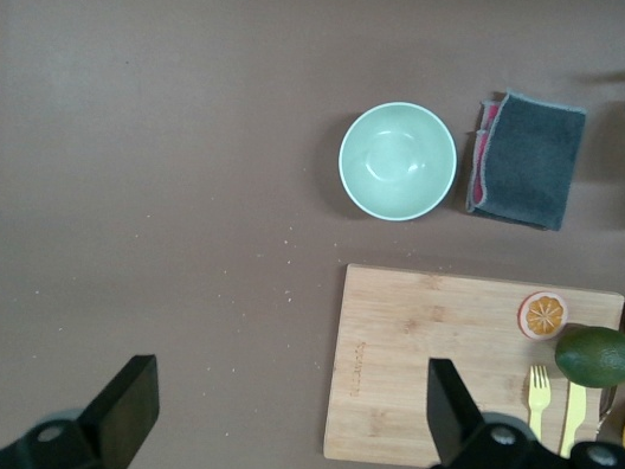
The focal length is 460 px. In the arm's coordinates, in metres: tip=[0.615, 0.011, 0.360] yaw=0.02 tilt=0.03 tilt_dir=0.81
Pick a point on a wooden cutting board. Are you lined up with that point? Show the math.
Wooden cutting board: pixel (401, 317)
Going straight down, the gripper lands at: (307, 225)
Offset right in the picture ~ 0.107 m
Offset up in the picture ~ -0.107 m
Picture right, in the arm's axes = (cos(yaw), sin(yaw)) = (cos(0.02), sin(0.02)) = (1.000, 0.020)
Picture up, in the arm's axes = (-sin(yaw), cos(yaw)) = (-0.020, 1.000)
Move = offset right * picture right + offset up * picture up = 0.107 * (1.000, 0.020) + (-0.107) * (-0.020, 1.000) = (0.109, -0.105) m
Target = tip + move = (0.615, 0.011) + (0.109, -0.105) = (0.724, -0.094) m
Length of the move = sqrt(0.109**2 + (-0.105)**2) = 0.151 m
Lined up (within 0.02 m)? 0.151 >= 0.02, so no
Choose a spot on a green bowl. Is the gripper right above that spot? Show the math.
Green bowl: pixel (397, 149)
Going straight down, the gripper lands at: (307, 225)
Offset right in the picture ~ 0.100 m
Offset up in the picture ~ 0.084 m
Picture right, in the arm's axes = (cos(yaw), sin(yaw)) = (cos(0.02), sin(0.02)) = (1.000, 0.020)
Picture up, in the arm's axes = (-sin(yaw), cos(yaw)) = (-0.020, 1.000)
Move = offset right * picture right + offset up * picture up = 0.100 * (1.000, 0.020) + 0.084 * (-0.020, 1.000) = (0.098, 0.086) m
Target = tip + move = (0.615, 0.011) + (0.098, 0.086) = (0.713, 0.097) m
Length of the move = sqrt(0.098**2 + 0.086**2) = 0.130 m
Lined up (within 0.02 m)? 0.130 >= 0.02, so no
